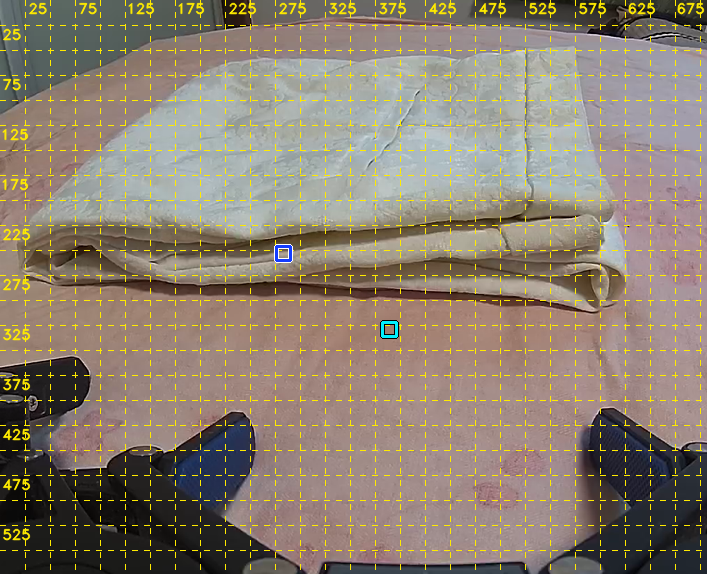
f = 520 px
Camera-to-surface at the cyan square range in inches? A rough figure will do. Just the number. 7
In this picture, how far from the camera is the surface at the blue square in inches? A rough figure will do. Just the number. 7
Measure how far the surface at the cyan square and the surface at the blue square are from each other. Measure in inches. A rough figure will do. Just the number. 2
